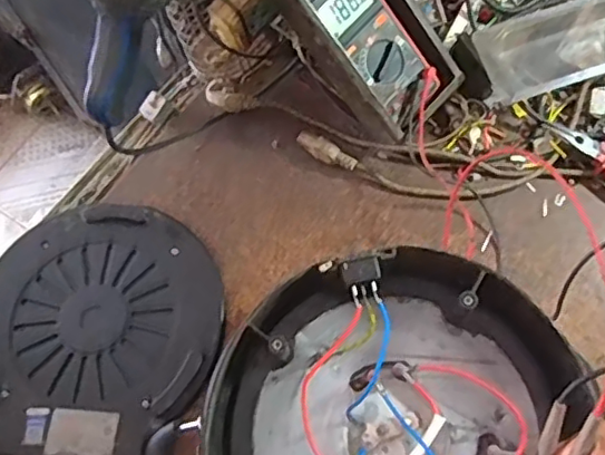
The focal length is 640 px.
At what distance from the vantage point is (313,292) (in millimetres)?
474

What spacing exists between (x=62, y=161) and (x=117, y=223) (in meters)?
0.98

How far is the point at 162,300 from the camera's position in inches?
24.45

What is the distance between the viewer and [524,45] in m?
0.69

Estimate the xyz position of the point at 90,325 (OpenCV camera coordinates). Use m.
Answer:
(-0.198, 0.090, 0.613)

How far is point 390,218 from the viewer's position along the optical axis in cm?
64.9

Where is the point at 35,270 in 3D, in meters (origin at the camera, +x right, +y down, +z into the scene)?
(-0.259, 0.041, 0.634)

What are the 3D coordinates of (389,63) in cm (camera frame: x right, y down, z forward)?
(8.7, -16.4, 63.1)

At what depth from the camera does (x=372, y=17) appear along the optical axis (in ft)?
2.02

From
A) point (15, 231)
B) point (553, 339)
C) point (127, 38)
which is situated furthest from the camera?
point (15, 231)

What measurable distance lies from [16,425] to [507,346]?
42.2 centimetres

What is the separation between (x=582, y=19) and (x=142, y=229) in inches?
20.63

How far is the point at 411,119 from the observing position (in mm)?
636

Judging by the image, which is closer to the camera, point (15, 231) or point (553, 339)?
point (553, 339)

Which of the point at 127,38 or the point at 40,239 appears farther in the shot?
the point at 40,239

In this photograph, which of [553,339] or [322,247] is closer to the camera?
[553,339]

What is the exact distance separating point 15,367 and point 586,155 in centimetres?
58.4

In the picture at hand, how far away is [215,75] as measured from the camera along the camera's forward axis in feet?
2.32

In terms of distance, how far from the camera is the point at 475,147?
0.67 metres

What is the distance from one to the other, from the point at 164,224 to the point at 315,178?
0.16 meters

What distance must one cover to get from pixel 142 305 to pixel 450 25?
17.25 inches

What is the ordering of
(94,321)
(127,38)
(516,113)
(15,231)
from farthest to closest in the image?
(15,231)
(516,113)
(94,321)
(127,38)

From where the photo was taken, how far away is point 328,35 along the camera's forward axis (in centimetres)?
57.9
